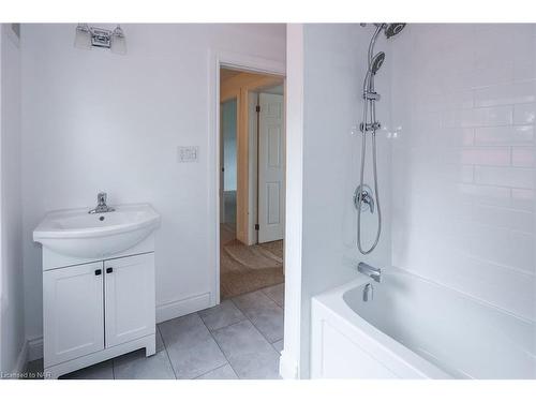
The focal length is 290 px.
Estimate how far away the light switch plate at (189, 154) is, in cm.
218.8
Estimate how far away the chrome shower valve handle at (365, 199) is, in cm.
169.9
